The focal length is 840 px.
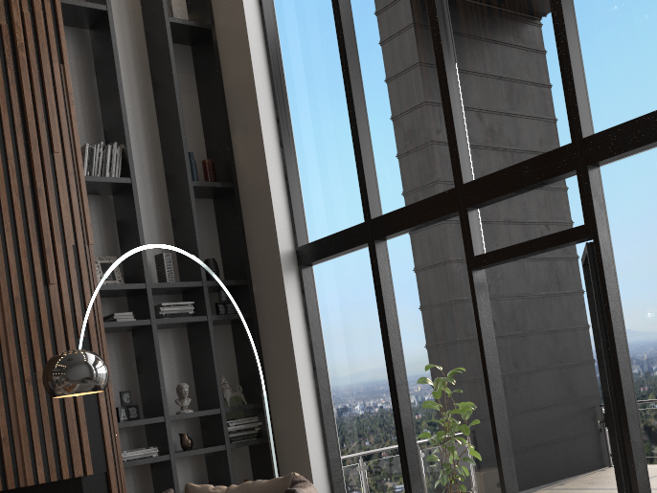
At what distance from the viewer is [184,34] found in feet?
24.1

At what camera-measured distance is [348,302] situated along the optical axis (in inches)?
255

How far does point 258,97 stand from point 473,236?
2.35 metres

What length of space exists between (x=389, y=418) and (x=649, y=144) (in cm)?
264

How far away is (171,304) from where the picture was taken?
6511 millimetres

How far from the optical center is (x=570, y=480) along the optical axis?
9.20 meters

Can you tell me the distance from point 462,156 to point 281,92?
2.03 meters

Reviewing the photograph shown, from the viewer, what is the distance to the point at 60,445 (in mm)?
5411

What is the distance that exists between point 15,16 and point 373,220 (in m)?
2.86

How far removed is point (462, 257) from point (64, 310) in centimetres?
271

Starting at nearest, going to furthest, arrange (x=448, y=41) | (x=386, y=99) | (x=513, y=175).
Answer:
(x=513, y=175) → (x=448, y=41) → (x=386, y=99)

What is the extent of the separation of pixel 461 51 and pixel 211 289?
268 cm

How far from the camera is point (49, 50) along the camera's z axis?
20.1 ft

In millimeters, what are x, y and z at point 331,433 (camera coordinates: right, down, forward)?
(33, 1479, 6562)

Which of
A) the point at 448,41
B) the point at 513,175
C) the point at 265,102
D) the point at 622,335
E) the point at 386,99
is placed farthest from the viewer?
the point at 265,102

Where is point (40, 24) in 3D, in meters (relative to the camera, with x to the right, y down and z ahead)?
(-2.04, -1.56, 6.10)

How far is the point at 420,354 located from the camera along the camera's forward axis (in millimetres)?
5912

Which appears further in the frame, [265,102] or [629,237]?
[265,102]

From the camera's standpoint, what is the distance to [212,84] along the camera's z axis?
732 centimetres

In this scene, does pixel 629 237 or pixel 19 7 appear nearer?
pixel 629 237

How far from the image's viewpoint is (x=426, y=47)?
5919 millimetres

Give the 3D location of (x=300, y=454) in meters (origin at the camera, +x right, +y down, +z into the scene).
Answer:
(-0.22, 1.64, 6.50)

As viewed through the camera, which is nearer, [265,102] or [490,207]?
[490,207]
